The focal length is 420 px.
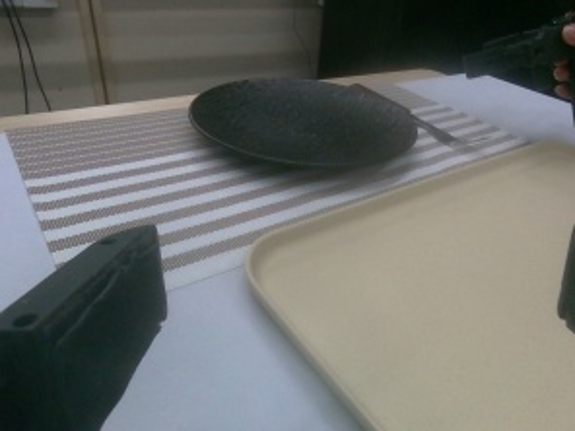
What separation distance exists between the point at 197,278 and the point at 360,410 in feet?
0.38

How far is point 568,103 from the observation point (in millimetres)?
574

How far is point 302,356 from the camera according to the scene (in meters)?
0.20

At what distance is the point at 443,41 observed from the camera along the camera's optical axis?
1.33 metres

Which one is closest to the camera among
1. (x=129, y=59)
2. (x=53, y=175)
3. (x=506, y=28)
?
(x=53, y=175)

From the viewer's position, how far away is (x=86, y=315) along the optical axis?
0.07 m

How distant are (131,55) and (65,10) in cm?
22.5

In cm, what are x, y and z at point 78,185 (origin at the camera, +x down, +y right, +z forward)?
(-2.1, -14.6, 30.8)

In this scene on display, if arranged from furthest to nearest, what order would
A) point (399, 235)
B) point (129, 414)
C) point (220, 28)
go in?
point (220, 28)
point (399, 235)
point (129, 414)

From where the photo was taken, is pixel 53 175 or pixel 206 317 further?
pixel 53 175

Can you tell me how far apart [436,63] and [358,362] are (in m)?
1.39

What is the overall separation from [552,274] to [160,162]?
294 millimetres

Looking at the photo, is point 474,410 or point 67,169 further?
point 67,169

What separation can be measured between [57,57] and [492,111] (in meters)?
1.28

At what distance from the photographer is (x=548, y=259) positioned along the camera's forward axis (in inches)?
10.50

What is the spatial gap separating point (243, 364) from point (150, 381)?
0.04 m

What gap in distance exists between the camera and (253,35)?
166.5 centimetres

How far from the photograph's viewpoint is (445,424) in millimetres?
169

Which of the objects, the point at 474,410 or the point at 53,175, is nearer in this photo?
the point at 474,410

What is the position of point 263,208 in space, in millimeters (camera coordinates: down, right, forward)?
(-5, -16, 297)

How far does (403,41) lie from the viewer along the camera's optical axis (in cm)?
147.8

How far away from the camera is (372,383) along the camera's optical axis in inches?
7.24

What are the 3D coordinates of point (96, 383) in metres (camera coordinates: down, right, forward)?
(0.027, -0.031, 0.071)
